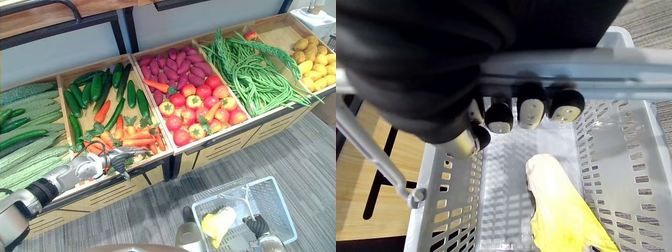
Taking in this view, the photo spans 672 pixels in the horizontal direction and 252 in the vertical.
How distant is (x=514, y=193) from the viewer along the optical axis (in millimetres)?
321

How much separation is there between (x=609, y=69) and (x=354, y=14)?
8.6 centimetres

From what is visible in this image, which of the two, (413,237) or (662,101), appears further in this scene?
(413,237)

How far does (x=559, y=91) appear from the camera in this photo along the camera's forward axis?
0.082m

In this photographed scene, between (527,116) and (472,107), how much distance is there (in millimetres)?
30

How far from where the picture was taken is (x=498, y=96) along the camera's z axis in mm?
89

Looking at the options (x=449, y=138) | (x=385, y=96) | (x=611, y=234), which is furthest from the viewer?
(x=611, y=234)

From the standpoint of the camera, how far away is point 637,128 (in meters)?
0.182

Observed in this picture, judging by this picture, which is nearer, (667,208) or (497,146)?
(667,208)

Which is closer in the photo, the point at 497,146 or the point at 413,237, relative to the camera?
the point at 413,237

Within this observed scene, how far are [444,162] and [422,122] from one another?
0.142 meters

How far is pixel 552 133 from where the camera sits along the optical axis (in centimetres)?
35.1

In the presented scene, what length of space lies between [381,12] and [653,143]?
0.228 m

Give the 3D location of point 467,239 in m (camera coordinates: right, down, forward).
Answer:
(-0.051, 0.168, 0.249)

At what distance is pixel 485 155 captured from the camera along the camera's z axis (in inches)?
13.89

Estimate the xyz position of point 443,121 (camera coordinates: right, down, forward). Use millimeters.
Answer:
(-23, -4, 65)

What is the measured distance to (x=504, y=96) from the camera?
0.089m

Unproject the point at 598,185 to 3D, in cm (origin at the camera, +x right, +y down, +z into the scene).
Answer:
(16.2, 8.6, 25.9)

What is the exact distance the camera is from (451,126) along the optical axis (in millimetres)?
69

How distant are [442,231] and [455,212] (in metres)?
0.031

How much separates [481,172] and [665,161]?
28.2cm

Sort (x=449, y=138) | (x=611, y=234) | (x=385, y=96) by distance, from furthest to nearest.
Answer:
1. (x=611, y=234)
2. (x=449, y=138)
3. (x=385, y=96)

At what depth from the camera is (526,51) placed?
0.066 meters
